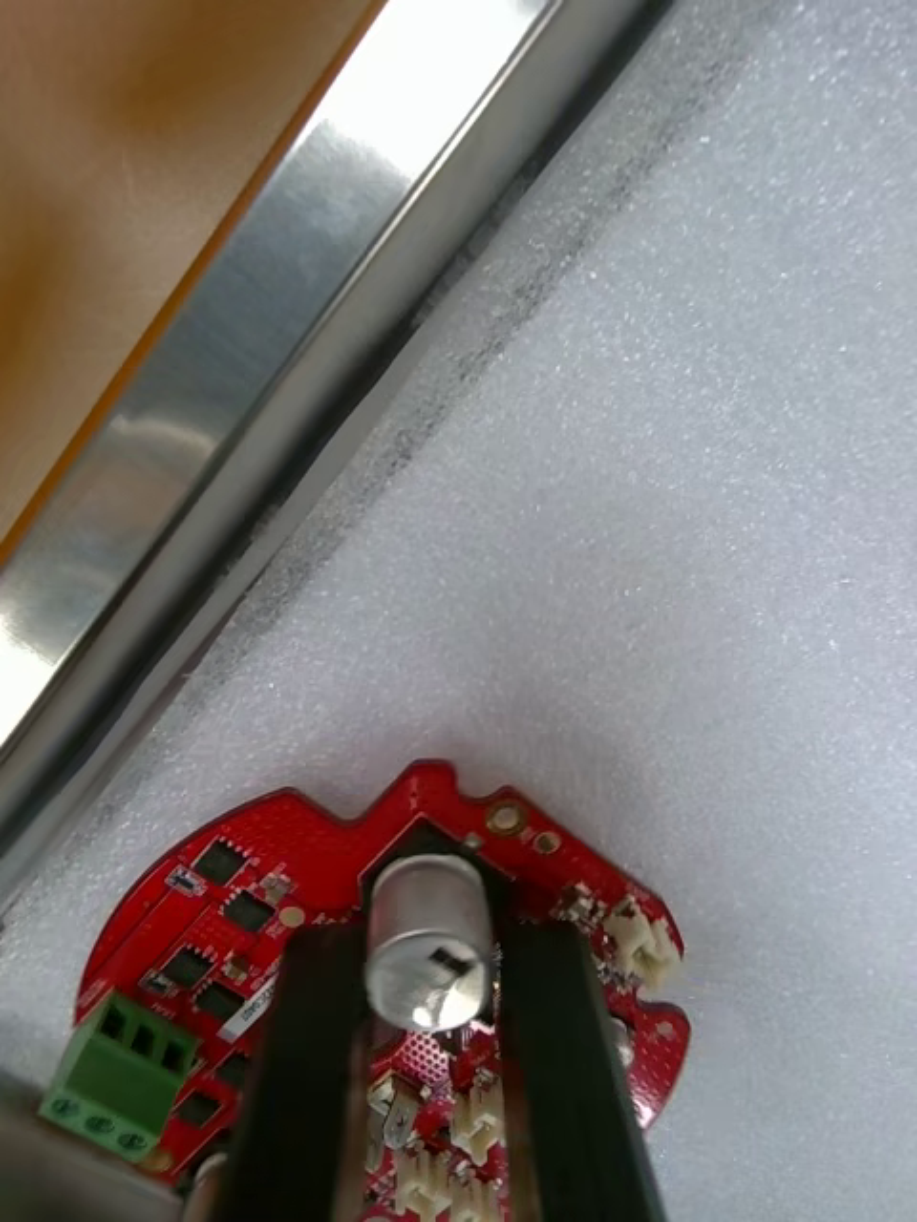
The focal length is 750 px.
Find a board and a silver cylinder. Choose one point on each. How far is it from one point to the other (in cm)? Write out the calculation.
Board: pixel (220, 900), depth ≈ 10.8 cm
Silver cylinder: pixel (426, 940), depth ≈ 8.9 cm
Difference across the image ≈ 3.0 cm
Depth difference = 10.8 - 8.9 = 1.9 cm
Total distance = √(difference across the image² + depth difference²) = √(3.0² + 1.9²) = 3.6 cm
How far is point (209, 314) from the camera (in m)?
0.068
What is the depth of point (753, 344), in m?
0.094
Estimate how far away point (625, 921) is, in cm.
10.6
